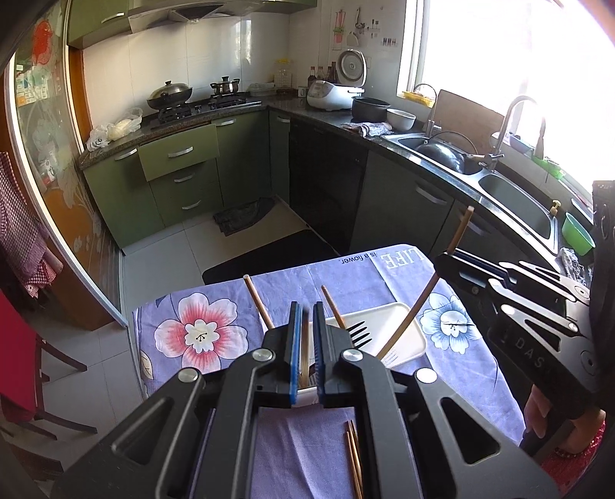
### What's the depth of the spot at pixel 380,422 in this frame? In centimeters, please.
Around 4.8 cm.

### I want the one farther from the camera, the spot at pixel 155,333 or the spot at pixel 328,51.
The spot at pixel 328,51.

### depth from camera for the spot at pixel 367,369
In centimeters, please.
Around 7.1 cm.

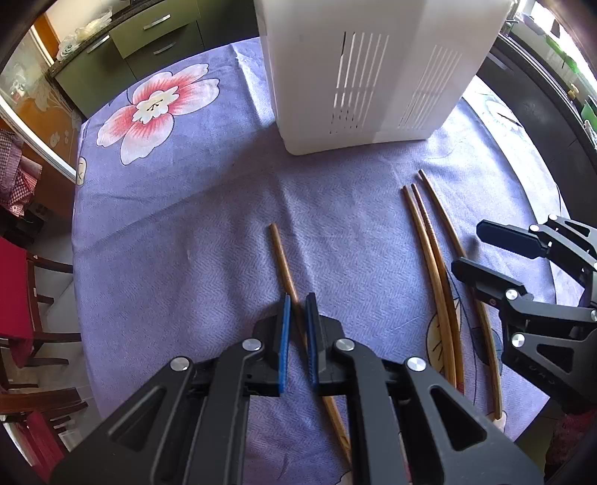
### What's the depth of the spot at pixel 131,295 in this frame? In centimeters, please.
Around 13.0 cm.

### I want the one farther from the camera, the spot at pixel 315,106 or the spot at pixel 308,193.
The spot at pixel 308,193.

### depth from camera for the spot at pixel 153,161
In centimeters, please.
Around 16.1 cm.

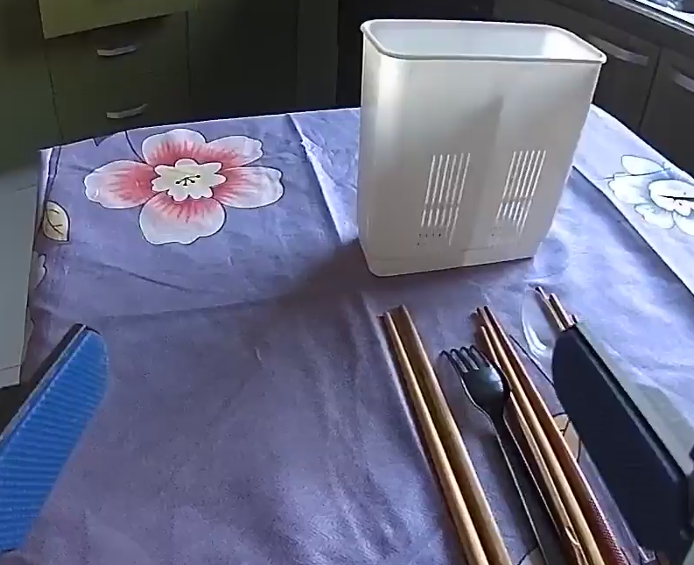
### What's the depth of the spot at pixel 396,413 in this frame? In centimeters, please.
Around 28.4 cm.

### I want the one farther from the camera, the spot at pixel 325,514 or the spot at pixel 661,368.
The spot at pixel 661,368.

### depth from camera for the spot at pixel 372,251
In centimeters, please.
Around 34.5 cm.

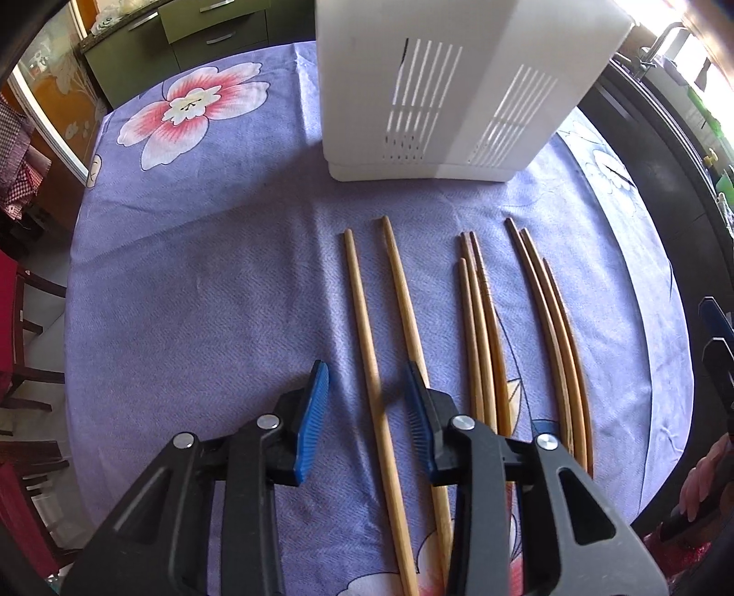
### What's the depth of the spot at pixel 275,246 in this frame? In centimeters, please.
Around 14.3 cm.

### depth from camera for the spot at pixel 306,254
In centimeters, please.
Around 14.3 cm.

